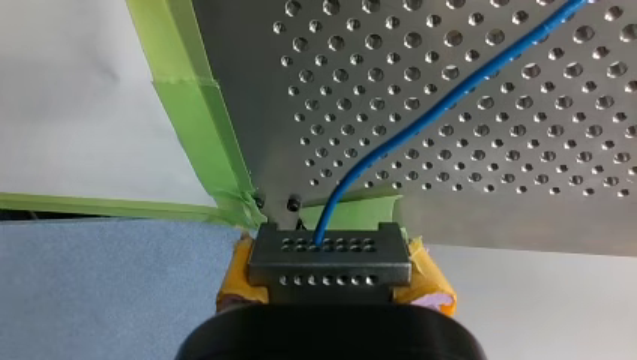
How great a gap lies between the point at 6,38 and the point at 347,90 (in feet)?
0.75

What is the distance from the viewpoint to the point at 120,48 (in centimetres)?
28.3

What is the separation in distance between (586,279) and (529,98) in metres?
0.20

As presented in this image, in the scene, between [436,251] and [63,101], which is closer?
[63,101]

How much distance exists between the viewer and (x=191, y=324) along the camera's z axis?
0.52 m

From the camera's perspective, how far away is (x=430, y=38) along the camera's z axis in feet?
0.78

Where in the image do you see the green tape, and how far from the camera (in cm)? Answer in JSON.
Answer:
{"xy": [200, 98], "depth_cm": 29.9}

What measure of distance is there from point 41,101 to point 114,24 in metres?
0.11

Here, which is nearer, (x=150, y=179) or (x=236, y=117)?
(x=236, y=117)

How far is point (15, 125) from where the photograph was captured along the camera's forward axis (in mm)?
363

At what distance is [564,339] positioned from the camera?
45.4cm

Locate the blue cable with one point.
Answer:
[425, 117]

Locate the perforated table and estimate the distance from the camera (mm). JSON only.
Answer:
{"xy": [487, 186], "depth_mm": 313}

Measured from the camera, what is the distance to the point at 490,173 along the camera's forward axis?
0.30 meters

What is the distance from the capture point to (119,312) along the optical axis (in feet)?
1.66

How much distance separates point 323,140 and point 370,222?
0.275ft

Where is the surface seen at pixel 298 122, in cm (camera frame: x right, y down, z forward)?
(-1.5, -4.6, 29.7)

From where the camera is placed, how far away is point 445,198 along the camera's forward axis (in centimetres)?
32.8

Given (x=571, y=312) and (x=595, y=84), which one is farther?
(x=571, y=312)

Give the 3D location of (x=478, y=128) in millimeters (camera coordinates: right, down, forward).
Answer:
(97, -40, 278)
